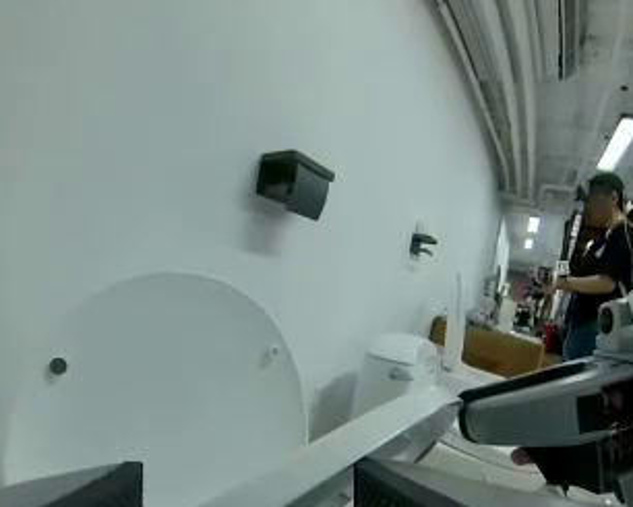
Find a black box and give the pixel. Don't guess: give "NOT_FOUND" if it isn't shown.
[296, 181]
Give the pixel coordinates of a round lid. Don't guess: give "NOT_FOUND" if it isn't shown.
[168, 375]
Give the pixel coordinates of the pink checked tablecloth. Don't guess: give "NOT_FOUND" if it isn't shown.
NOT_FOUND
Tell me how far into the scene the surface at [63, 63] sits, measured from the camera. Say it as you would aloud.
Fifteen inches
